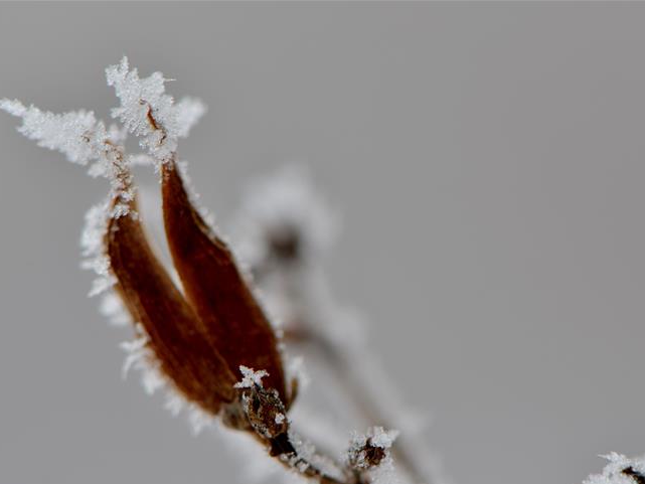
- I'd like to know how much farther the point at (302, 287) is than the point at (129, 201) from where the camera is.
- 3.0 centimetres.
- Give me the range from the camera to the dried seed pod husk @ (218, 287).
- 6.2 centimetres.
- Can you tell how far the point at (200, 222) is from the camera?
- 6.1 centimetres.
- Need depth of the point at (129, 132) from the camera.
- 6.2 centimetres.
